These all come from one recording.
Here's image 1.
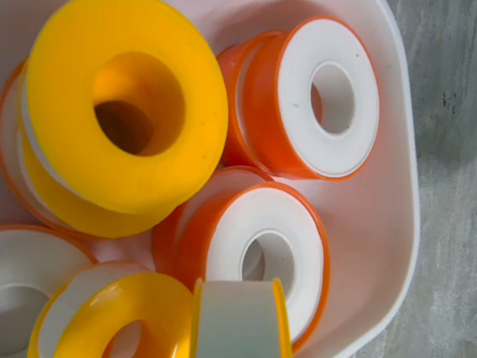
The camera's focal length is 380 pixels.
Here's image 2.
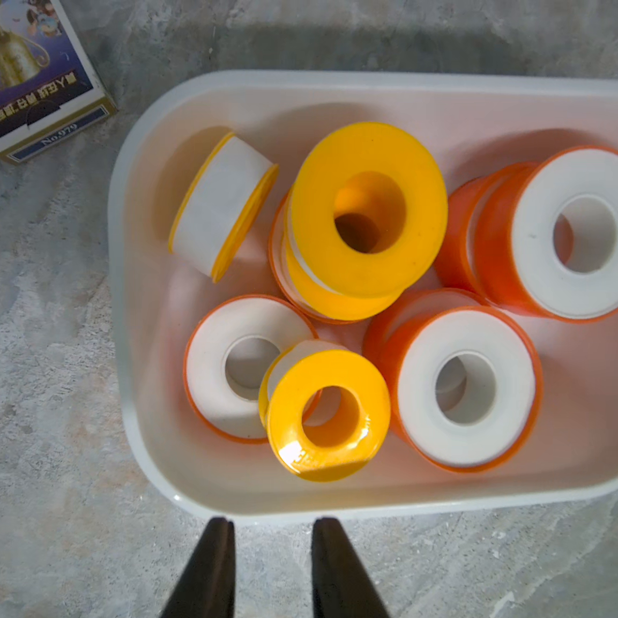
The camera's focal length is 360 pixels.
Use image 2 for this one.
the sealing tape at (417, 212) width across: 6.5 centimeters
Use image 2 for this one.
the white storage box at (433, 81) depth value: 14.2 centimeters
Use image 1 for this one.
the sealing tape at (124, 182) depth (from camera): 11.0 centimeters
